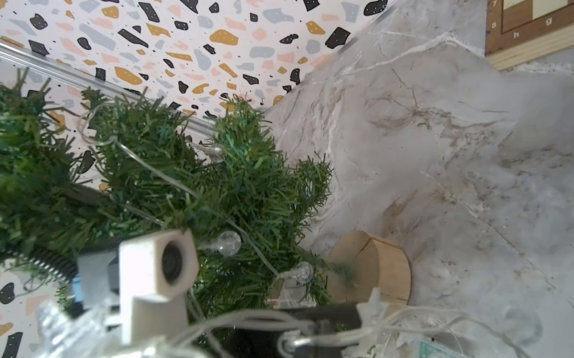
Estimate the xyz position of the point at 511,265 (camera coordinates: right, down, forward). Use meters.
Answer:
(0.196, 0.070, 0.243)

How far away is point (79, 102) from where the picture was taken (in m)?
0.833

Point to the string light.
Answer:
(219, 322)

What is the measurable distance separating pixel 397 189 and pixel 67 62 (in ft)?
2.800

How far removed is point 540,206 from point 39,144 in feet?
1.154

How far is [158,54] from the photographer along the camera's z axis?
28.69 inches

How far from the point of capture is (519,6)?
10.39 inches

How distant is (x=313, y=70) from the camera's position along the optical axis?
2.232 ft

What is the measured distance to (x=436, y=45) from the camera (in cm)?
37.8

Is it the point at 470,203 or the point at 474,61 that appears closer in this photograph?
the point at 470,203

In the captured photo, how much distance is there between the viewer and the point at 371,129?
44.4 centimetres

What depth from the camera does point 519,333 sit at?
0.744ft

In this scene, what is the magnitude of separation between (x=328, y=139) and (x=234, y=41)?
12.16 inches

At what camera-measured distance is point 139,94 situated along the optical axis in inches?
35.03

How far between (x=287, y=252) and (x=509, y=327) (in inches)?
7.64

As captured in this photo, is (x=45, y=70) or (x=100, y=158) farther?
(x=45, y=70)

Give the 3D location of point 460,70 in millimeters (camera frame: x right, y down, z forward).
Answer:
(208, -121, 336)

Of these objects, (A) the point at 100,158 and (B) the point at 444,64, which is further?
(B) the point at 444,64
